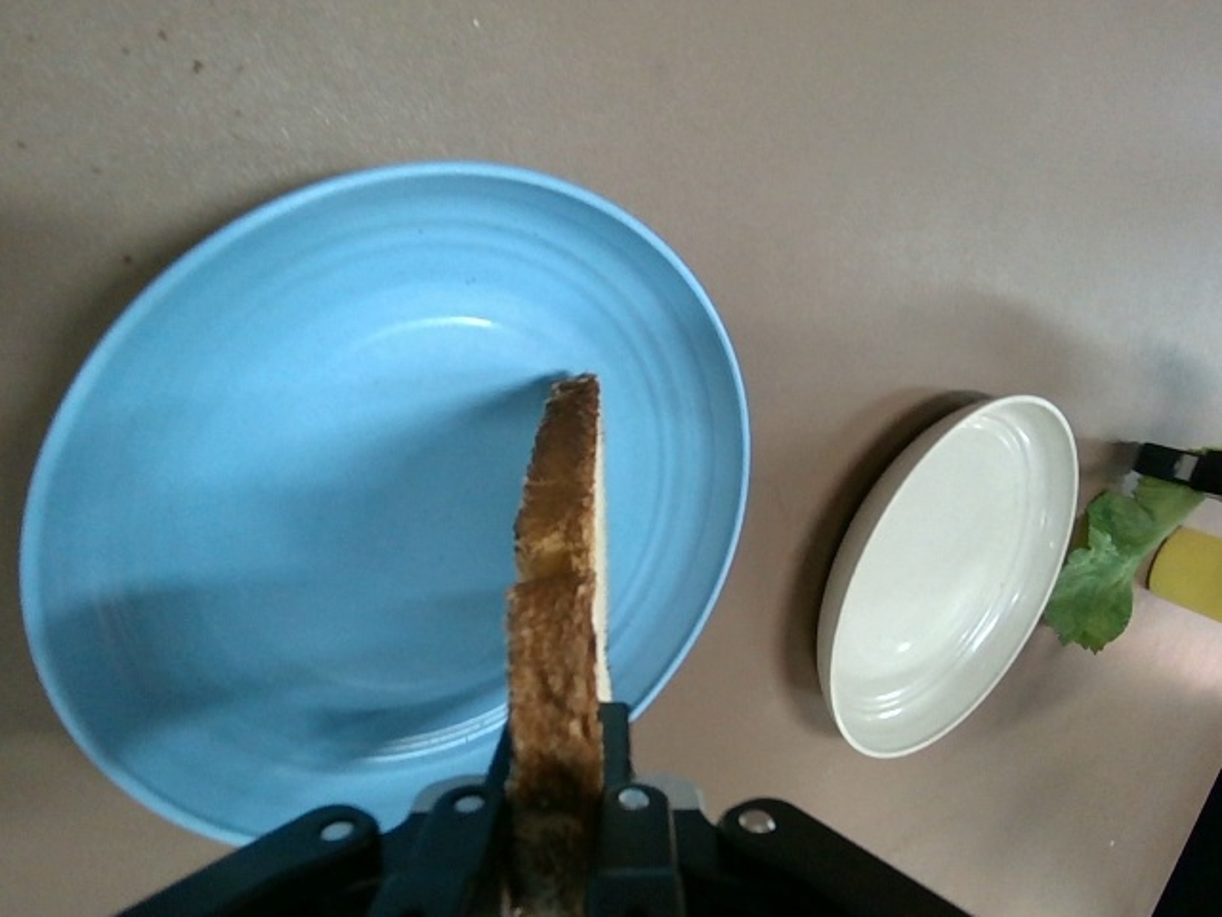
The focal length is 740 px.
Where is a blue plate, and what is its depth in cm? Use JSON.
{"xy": [289, 480], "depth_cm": 19.4}
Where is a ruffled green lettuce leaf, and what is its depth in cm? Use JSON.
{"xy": [1106, 575], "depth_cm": 49.8}
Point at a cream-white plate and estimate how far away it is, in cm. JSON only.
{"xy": [949, 575], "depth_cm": 41.3}
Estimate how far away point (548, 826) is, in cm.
11.3
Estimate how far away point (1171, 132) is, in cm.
40.3
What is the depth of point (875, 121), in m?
0.278
